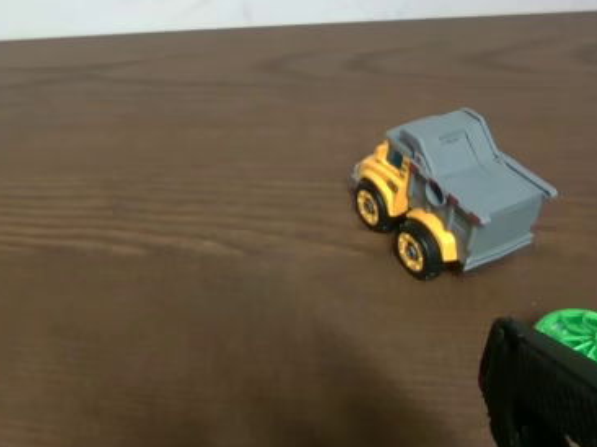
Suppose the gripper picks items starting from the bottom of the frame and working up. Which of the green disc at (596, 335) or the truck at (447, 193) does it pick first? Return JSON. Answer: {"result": "the green disc"}
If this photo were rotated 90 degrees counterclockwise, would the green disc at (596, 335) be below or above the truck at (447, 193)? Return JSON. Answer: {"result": "above"}
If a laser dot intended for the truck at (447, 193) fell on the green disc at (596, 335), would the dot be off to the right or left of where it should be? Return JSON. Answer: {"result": "right"}
